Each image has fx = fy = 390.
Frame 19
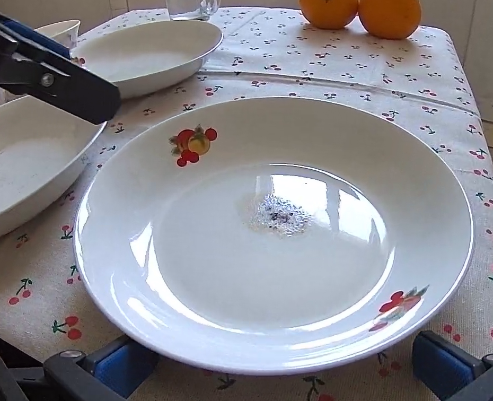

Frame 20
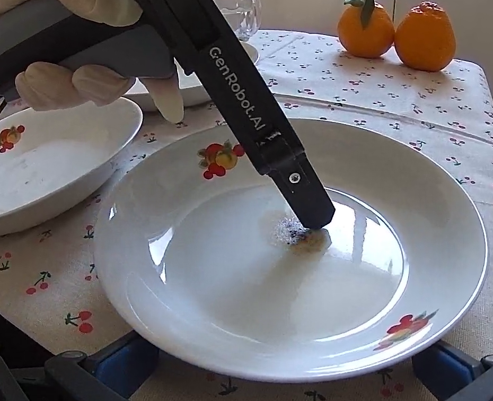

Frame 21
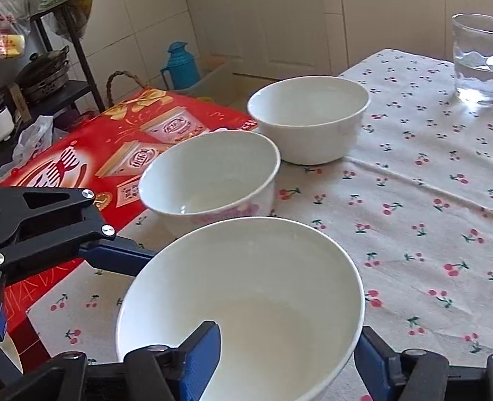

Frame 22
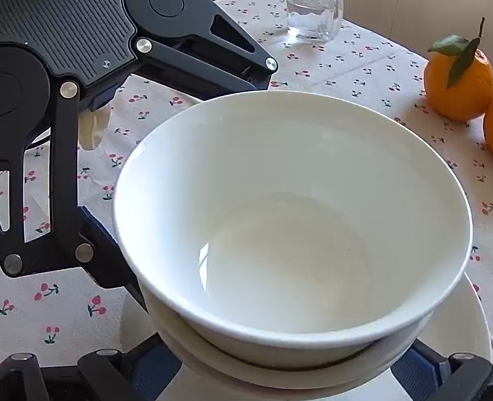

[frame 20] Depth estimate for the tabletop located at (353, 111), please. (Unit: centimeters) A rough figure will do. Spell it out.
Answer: thirty-four centimetres
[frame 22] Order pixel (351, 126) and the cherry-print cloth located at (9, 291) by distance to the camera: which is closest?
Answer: pixel (351, 126)
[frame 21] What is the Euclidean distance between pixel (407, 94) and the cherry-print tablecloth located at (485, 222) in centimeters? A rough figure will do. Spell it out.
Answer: twenty-three centimetres
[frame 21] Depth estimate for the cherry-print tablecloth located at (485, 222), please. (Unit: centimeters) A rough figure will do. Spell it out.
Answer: twenty-six centimetres
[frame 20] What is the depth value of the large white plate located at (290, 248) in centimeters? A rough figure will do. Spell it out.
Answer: seventeen centimetres
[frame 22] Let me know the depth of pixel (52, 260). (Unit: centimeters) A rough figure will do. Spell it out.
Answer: thirteen centimetres
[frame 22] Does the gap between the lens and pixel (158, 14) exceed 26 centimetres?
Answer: no
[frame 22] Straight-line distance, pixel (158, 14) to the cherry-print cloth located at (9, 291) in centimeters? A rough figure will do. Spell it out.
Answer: twenty centimetres
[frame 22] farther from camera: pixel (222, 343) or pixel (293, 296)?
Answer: pixel (293, 296)
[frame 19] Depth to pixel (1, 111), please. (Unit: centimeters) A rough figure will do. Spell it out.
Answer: twenty-nine centimetres
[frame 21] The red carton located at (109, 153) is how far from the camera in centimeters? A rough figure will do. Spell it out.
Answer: fifty-three centimetres
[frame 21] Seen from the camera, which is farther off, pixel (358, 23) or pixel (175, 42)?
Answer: pixel (175, 42)
